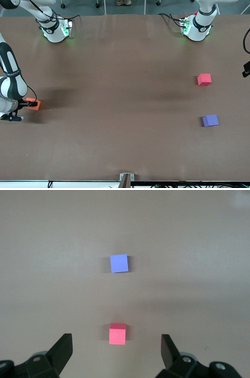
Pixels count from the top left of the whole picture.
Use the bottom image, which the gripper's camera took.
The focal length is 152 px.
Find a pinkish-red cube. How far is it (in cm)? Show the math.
Position in the image: (117, 333)
Opposite edges: (117, 323), (117, 344)
Apparent size = 344 - 323 = 21 px
True size ~ 8.0 cm
Depth = focal length * true size / apparent size = 152 * 8.0 / 21 = 57.9 cm
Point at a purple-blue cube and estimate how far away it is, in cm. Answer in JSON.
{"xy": [119, 263], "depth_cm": 53.9}
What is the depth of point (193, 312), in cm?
62.3
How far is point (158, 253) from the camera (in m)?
0.594
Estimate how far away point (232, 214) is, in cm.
57.9
